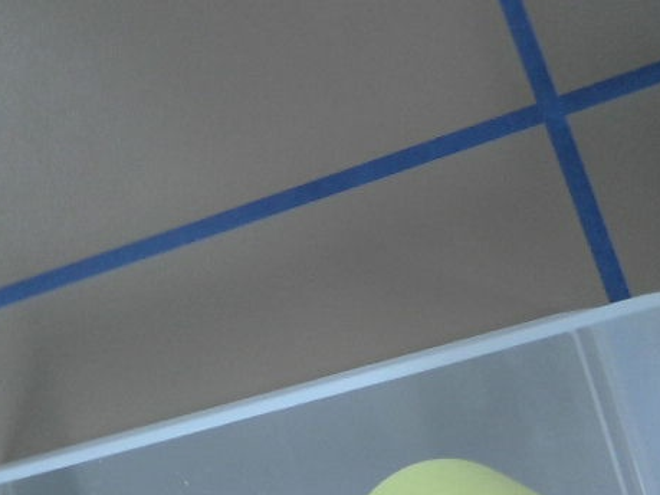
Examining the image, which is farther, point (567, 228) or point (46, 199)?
point (46, 199)

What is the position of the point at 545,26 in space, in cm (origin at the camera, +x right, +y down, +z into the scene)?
(10.1, -10.3, 32.2)

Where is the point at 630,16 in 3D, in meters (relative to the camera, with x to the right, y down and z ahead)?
(0.139, -0.107, 0.319)

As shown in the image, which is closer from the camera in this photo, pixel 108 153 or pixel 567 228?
pixel 567 228

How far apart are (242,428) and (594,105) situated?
0.741 ft

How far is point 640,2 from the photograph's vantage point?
0.32 meters

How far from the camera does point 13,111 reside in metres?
0.34

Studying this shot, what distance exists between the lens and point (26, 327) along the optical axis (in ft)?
1.11

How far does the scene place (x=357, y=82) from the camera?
329 millimetres

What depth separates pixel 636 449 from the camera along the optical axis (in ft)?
1.00

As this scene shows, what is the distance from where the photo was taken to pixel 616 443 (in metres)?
0.31

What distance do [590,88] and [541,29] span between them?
0.04 m

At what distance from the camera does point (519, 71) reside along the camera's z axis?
32.2 cm

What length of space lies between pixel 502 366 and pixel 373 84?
0.484 feet

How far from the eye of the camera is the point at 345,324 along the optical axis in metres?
0.32

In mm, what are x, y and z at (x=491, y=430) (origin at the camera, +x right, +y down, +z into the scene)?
(75, 86, 312)

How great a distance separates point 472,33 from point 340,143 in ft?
0.26

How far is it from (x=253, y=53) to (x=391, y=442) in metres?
0.20

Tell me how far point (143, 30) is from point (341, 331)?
0.18 metres

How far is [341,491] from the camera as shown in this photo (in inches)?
12.48
